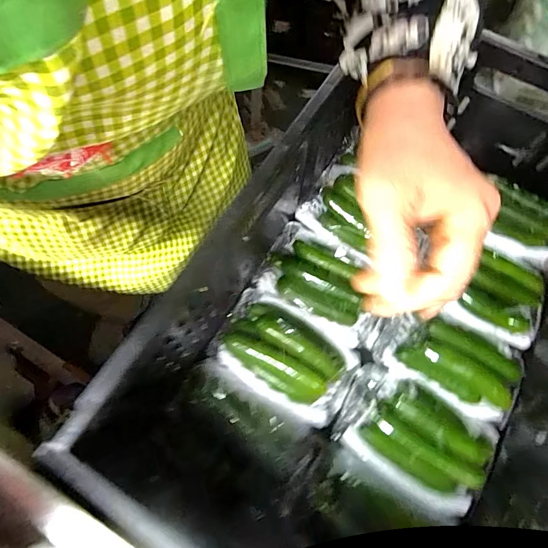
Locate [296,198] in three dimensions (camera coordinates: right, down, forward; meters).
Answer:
(0.033, -0.109, 0.543)

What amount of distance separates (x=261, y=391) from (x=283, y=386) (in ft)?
0.088

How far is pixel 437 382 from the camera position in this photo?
466 millimetres

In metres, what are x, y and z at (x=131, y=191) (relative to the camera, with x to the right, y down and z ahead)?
(-0.139, -0.080, 0.365)

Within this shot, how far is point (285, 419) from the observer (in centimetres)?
45.4

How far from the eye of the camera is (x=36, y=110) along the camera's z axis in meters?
0.133

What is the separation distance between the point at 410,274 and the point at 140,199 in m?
0.334

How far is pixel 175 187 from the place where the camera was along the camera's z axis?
0.440 m

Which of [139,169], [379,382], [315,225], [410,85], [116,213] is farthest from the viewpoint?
[315,225]

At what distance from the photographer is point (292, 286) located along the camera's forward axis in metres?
0.479

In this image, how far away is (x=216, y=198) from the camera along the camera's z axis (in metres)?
0.488

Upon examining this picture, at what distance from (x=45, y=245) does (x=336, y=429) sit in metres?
0.409

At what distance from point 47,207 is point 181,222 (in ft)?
0.571

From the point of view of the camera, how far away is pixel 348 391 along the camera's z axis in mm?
471

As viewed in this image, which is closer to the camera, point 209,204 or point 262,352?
point 262,352

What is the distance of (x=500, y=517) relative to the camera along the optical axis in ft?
1.247

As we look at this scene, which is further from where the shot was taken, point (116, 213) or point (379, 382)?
point (379, 382)

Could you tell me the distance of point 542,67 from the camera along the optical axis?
435mm

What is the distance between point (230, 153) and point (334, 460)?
15.30 inches

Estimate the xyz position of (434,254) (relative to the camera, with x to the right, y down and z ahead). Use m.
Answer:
(0.084, -0.010, 0.198)

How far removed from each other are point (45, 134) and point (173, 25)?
0.064 m

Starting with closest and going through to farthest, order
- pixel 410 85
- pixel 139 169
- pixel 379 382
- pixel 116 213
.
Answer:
1. pixel 410 85
2. pixel 139 169
3. pixel 116 213
4. pixel 379 382

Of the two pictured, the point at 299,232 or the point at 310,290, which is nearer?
the point at 310,290
